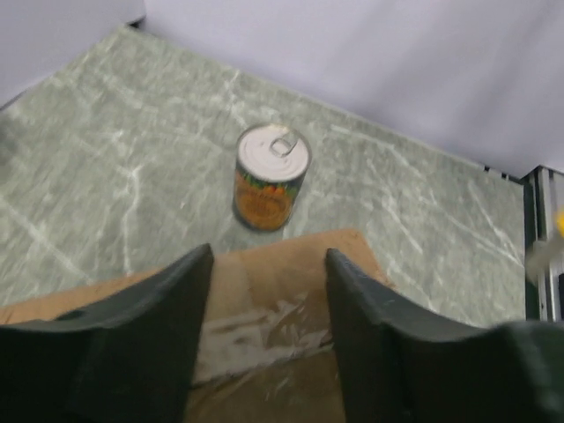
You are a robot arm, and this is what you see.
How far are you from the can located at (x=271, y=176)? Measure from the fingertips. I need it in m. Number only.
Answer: 0.181
